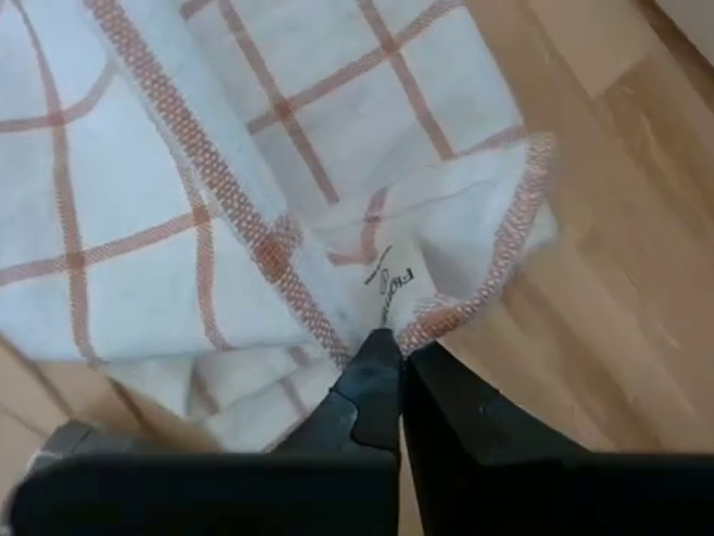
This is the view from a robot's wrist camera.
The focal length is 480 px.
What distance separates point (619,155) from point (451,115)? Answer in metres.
Approx. 0.085 m.
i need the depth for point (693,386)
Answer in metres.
Approx. 0.251 m.
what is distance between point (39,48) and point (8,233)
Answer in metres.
Approx. 0.090 m.
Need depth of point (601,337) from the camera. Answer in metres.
Approx. 0.249 m.
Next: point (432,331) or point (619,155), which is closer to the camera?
Point (432,331).
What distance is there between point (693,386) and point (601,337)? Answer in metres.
Approx. 0.056 m.
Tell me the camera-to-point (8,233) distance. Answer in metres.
Approx. 0.228 m.
